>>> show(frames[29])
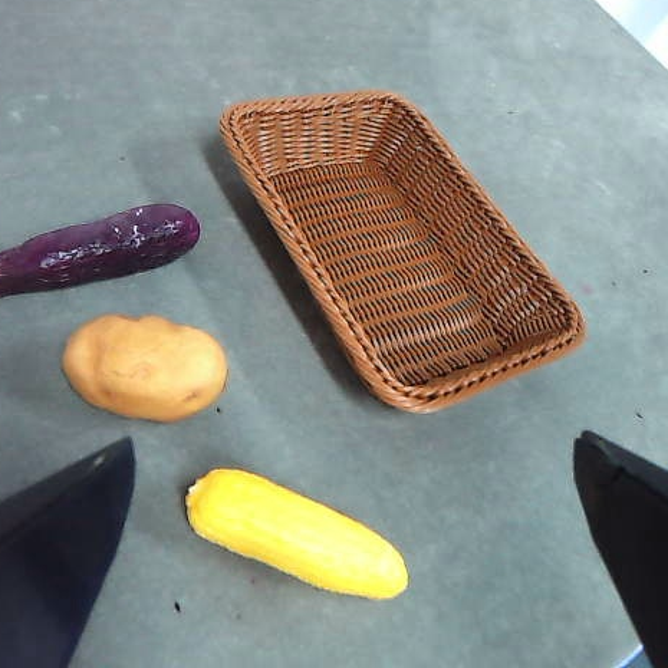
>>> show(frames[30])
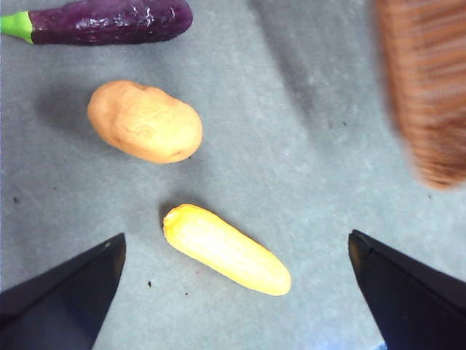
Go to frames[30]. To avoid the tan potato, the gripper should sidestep right.
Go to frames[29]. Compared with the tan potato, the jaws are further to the right in the image.
